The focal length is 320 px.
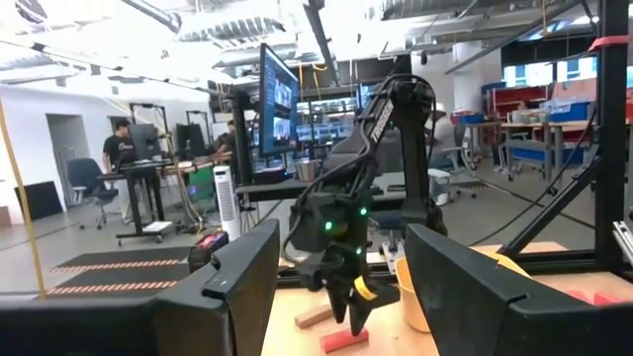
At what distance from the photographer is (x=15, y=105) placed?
15.950ft

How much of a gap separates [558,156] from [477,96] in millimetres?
1925

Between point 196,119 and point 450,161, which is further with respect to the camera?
point 196,119

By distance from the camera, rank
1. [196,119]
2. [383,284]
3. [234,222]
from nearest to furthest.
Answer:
[383,284] → [234,222] → [196,119]

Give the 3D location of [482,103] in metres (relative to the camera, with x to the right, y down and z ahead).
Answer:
(2.856, -1.366, 5.586)

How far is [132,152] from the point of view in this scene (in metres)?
3.695

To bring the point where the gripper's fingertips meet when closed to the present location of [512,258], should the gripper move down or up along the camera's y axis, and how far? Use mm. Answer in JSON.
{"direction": "down", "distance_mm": 142}

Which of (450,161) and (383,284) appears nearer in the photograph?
(383,284)

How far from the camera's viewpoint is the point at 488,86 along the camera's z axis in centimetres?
554.2

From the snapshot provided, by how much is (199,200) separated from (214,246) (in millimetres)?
2381

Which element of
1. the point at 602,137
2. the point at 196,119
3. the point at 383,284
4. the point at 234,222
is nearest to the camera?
the point at 383,284

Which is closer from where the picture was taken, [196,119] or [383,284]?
[383,284]

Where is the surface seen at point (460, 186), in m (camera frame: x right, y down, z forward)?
(2.101, 0.076, 4.758)

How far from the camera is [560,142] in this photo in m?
4.002

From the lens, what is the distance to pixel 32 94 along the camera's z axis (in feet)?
16.307

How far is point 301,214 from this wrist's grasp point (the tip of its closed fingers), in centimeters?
32.9

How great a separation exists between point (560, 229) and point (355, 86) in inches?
137.08

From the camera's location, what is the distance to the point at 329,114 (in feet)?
17.067

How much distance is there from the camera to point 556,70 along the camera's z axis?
195.63 inches

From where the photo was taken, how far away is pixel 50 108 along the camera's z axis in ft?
16.803

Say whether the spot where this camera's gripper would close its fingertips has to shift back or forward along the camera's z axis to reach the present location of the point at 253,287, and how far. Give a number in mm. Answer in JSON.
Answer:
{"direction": "back", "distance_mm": 35}

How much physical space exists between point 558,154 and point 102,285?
17.332ft

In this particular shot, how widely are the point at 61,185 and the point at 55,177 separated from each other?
15.4cm

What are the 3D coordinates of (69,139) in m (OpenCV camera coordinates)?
(-4.146, -0.688, 5.274)

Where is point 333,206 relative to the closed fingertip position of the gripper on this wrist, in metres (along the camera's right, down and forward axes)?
(0.009, 0.014, 0.317)

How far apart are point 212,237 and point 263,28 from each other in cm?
306.5

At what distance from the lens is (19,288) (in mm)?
2946
